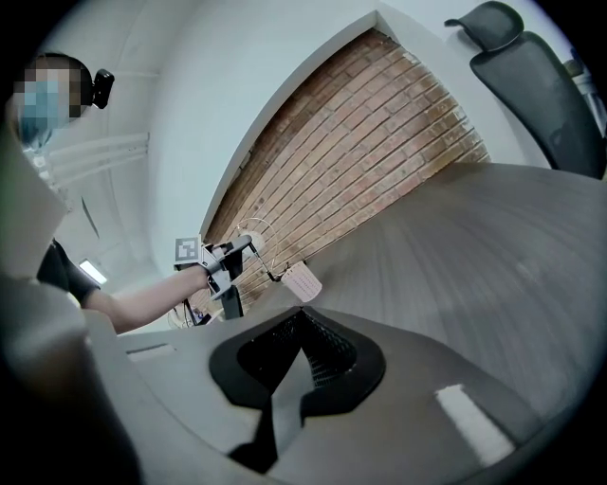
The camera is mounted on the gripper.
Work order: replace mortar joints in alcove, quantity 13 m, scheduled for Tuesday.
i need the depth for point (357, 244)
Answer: About 499 mm
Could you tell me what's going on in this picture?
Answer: A wide-angle view from a gripper shows a grey surface, a masked person with an arm extended toward a hand-held device, a brick wall section and a dark office chair.
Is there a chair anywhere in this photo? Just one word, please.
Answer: Yes
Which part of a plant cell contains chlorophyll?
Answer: The chloroplasts
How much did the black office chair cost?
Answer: The photo doesn't show what the chair cost, so I can't tell.
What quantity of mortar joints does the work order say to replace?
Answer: 13 m
